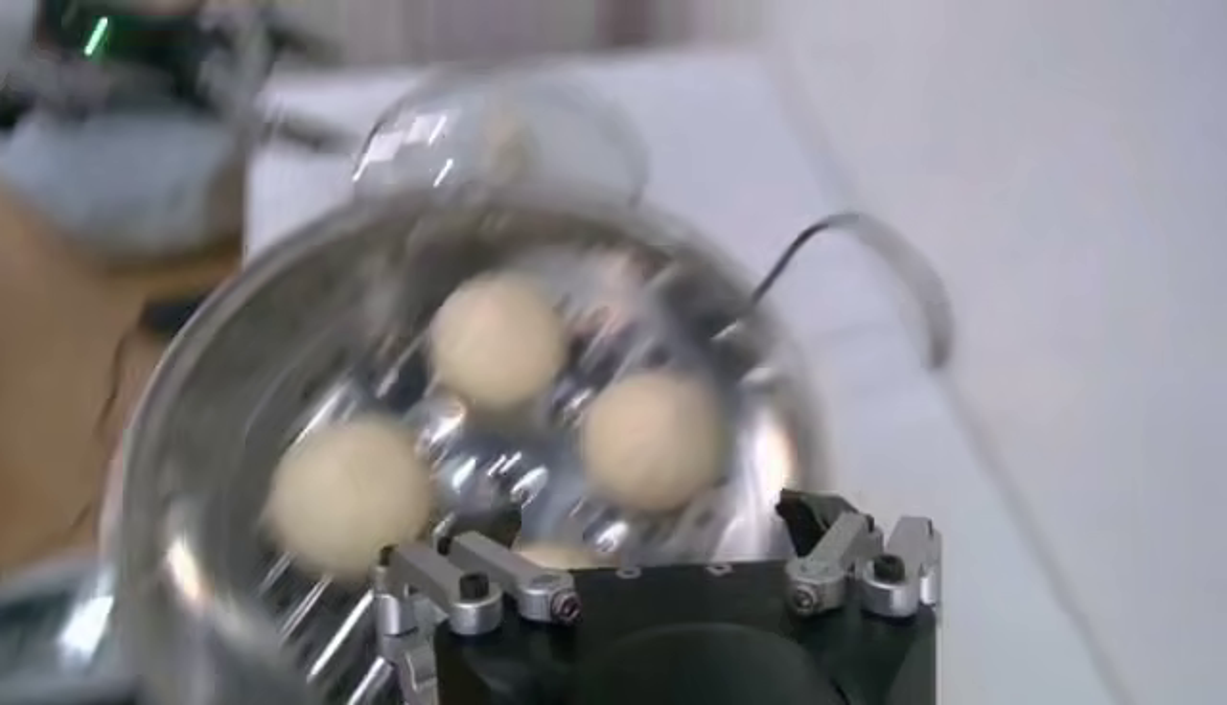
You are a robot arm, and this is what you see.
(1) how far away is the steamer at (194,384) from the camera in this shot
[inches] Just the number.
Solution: 11
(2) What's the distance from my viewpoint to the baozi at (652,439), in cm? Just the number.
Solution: 30
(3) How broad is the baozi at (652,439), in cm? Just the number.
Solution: 7
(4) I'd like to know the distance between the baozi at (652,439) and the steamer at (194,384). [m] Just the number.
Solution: 0.21
